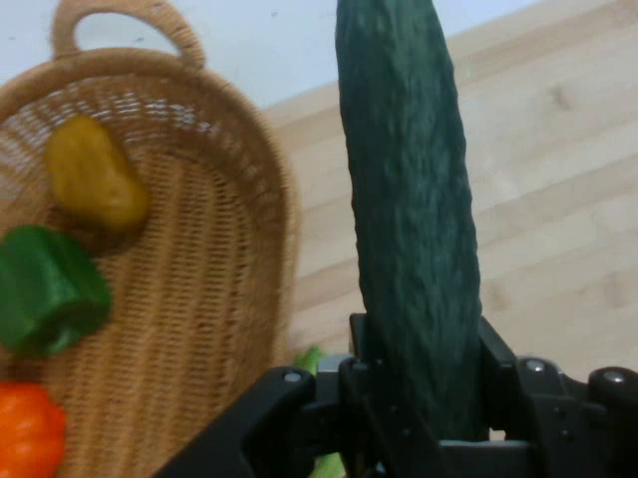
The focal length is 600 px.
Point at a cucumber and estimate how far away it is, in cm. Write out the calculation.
Position in the image: (409, 198)
Edges: (355, 226), (472, 212)
Size in the image = sqrt((472 - 355)^2 + (226 - 212)^2) = 118 px
True size ≈ 2.9 cm
Depth = focal length * true size / size in the image = 600 * 2.9 / 118 = 14.7 cm
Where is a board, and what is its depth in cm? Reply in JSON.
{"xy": [559, 198], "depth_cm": 43.1}
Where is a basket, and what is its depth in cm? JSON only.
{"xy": [189, 289], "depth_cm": 44.0}
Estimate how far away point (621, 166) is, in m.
0.43
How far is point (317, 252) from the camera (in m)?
0.44
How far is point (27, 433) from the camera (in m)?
0.38
